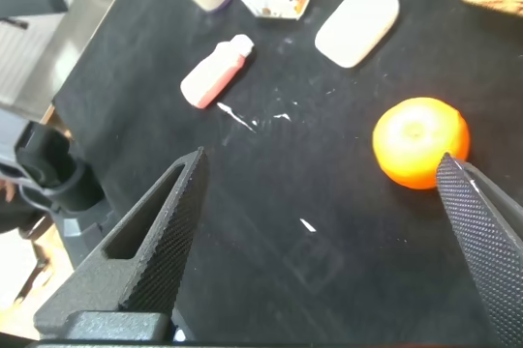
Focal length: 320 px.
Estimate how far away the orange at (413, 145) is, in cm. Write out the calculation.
Physical size ≈ 7.2 cm
Opposite edges: (384, 171), (456, 109)
Apparent size = sqrt((456 - 384)^2 + (171 - 109)^2) = 95 px
Depth = focal length * physical size / apparent size = 320 * 7.2 / 95 = 24.3 cm
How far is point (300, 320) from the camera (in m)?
0.300
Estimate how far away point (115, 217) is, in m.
0.490
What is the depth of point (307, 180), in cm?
33.6
